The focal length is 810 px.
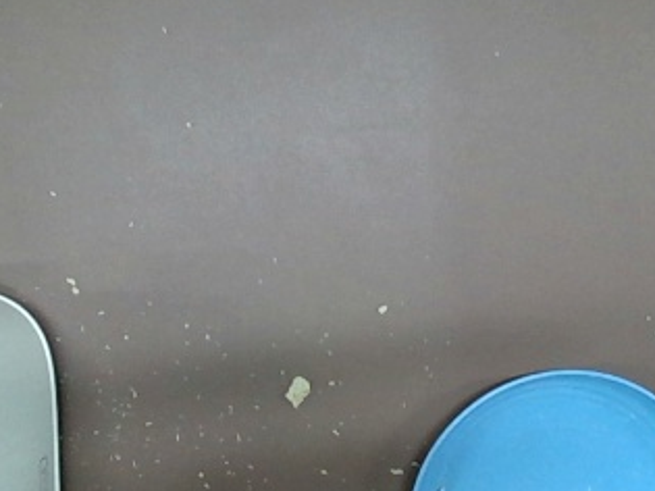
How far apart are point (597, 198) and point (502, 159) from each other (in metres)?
0.066

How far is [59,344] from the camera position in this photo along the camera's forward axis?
0.502 meters

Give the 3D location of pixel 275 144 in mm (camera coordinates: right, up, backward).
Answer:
(-32, 60, -506)

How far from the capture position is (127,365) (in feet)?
1.656

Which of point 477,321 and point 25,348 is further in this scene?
point 477,321

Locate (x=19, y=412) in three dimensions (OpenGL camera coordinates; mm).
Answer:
(-168, -91, -429)

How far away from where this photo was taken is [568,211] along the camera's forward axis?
515mm

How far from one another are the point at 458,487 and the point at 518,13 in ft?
0.977

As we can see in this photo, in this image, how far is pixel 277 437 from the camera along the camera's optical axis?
511mm

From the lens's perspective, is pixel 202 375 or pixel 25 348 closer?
pixel 25 348

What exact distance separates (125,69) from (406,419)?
0.278 metres

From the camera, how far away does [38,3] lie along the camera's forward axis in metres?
0.497

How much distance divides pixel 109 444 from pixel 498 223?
0.285 meters

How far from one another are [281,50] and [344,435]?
0.795 feet

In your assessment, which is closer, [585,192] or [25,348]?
[25,348]

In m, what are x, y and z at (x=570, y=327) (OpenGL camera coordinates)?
(0.156, -0.054, -0.517)

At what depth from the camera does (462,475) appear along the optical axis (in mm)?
510

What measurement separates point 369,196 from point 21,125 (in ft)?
0.707

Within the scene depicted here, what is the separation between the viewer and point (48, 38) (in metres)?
0.498

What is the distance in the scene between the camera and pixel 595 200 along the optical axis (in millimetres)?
516

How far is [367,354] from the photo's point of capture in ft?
1.679
